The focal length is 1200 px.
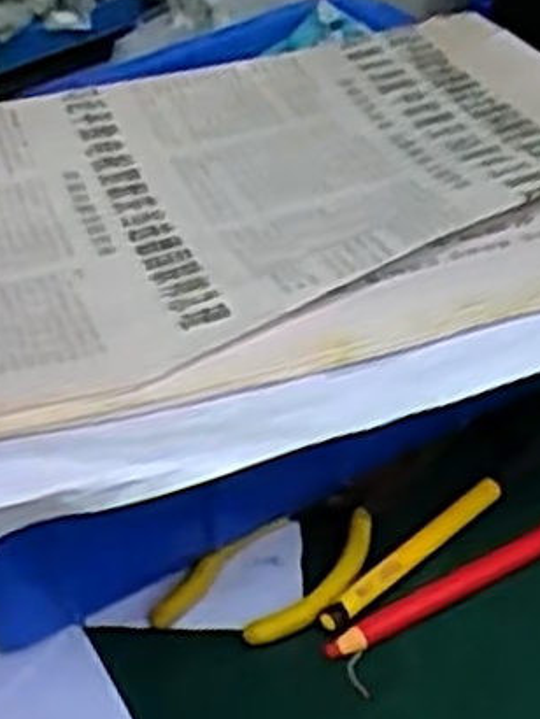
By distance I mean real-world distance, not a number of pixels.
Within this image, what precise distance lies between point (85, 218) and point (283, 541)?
0.442 feet

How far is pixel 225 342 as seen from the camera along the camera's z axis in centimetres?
35.0

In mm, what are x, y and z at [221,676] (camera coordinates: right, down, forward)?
(-16, 105, 391)

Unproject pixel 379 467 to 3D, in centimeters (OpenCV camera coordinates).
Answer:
(4.0, 4.0, 44.3)

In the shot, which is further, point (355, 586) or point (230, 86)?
point (230, 86)

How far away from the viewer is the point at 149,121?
1.525ft

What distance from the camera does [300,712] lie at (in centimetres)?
38.2

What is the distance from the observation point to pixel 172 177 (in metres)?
0.434

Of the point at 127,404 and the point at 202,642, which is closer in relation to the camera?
the point at 127,404

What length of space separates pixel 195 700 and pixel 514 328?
15.6cm

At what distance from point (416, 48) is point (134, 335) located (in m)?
0.210

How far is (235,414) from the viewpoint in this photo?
0.334 m

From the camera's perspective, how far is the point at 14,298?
14.86 inches

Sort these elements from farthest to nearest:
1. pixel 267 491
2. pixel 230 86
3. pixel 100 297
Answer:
pixel 230 86, pixel 267 491, pixel 100 297

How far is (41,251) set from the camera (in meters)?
0.403

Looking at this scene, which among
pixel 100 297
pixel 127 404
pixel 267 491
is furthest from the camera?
pixel 267 491

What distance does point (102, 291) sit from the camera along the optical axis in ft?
1.242

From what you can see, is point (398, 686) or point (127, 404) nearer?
point (127, 404)

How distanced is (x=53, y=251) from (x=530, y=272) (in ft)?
0.510

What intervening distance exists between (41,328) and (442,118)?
0.181 meters

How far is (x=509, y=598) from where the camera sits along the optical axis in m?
0.410

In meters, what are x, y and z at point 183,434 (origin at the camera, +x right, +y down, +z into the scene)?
(-0.024, 0.020, 0.325)

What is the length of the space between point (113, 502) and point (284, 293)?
0.091 m
